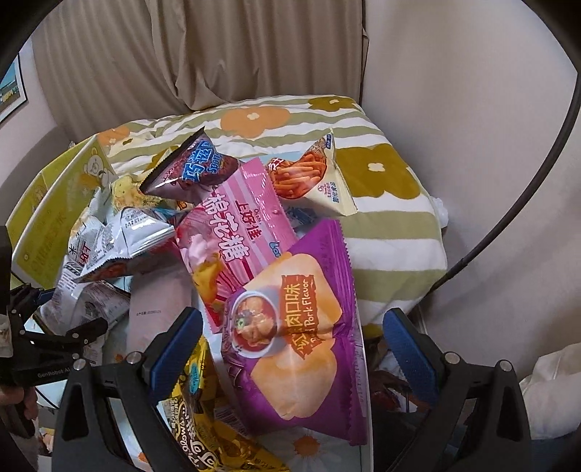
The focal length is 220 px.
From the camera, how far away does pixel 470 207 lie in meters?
0.461

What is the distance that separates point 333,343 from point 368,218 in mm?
418

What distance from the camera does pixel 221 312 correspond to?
0.557 feet

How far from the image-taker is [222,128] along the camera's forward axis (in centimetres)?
76.8

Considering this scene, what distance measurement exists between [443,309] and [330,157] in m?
0.697

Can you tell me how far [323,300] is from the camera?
111 millimetres

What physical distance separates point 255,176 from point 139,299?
15.6 cm

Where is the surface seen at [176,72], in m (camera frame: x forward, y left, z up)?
(0.772, 0.598, 0.917)

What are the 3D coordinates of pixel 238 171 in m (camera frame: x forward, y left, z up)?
(0.193, 0.049, 0.071)

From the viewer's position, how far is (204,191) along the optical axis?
0.204m

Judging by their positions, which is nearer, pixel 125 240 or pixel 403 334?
pixel 403 334

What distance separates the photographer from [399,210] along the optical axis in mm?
471

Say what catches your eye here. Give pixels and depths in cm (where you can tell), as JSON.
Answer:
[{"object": "purple pork-flavour chip bag", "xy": [291, 327], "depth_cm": 10.3}, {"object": "pink marshmallow bag", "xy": [232, 232], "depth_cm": 16.9}, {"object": "striped flowered cushion", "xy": [381, 203], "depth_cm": 48.6}, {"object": "black cable", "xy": [508, 218]}, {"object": "brown bag", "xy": [196, 171], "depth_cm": 19.7}, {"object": "orange-stick bag", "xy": [316, 178], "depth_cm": 17.7}]

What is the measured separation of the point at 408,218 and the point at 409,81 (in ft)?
1.964

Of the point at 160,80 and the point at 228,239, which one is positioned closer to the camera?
the point at 228,239

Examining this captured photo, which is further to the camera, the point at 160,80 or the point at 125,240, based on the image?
the point at 160,80

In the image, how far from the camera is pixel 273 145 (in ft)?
2.232

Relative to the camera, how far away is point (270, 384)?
9.5 cm
